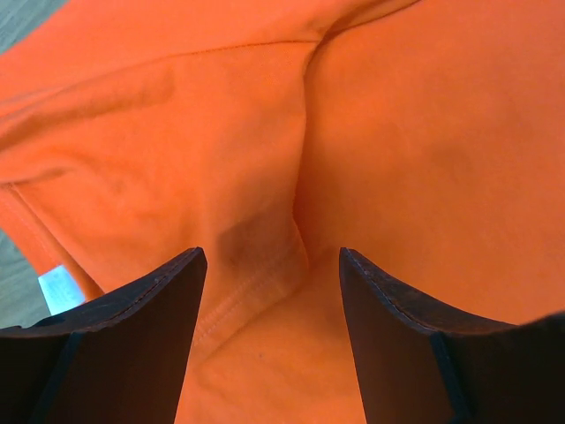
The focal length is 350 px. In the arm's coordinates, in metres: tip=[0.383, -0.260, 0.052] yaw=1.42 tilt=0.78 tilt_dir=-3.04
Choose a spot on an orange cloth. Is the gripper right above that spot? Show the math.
Orange cloth: pixel (266, 134)
Going straight down, the gripper lands at: (283, 243)
Gap right in the image ~ -0.006 m
Gap up in the image ~ 0.053 m
Image right, in the arm's axes = (cos(yaw), sin(yaw)) = (cos(1.42), sin(1.42)) = (0.150, 0.989)
Image up, in the arm's axes = (-sin(yaw), cos(yaw)) = (-0.989, 0.150)
Move = gap right * image right + gap up * image up = -0.006 * (0.150, 0.989) + 0.053 * (-0.989, 0.150) = (-0.053, 0.002) m
Target = tip + move = (0.383, -0.260) + (-0.053, 0.002) = (0.330, -0.258) m
Distance to move = sqrt((-0.053)**2 + 0.002**2) = 0.053 m
Lined up (within 0.02 m)? 0.053 >= 0.02, so no
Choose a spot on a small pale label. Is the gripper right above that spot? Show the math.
Small pale label: pixel (64, 295)
Going straight down, the gripper lands at: (283, 243)
Gap right in the image ~ -0.127 m
Gap up in the image ~ -0.034 m
Image right, in the arm's axes = (cos(yaw), sin(yaw)) = (cos(1.42), sin(1.42)) = (0.150, 0.989)
Image up, in the arm's axes = (-sin(yaw), cos(yaw)) = (-0.989, 0.150)
Move = gap right * image right + gap up * image up = -0.127 * (0.150, 0.989) + (-0.034) * (-0.989, 0.150) = (0.015, -0.131) m
Target = tip + move = (0.383, -0.260) + (0.015, -0.131) = (0.398, -0.391) m
Distance to move = sqrt(0.015**2 + (-0.131)**2) = 0.132 m
Lined up (within 0.02 m)? 0.132 >= 0.02, so no
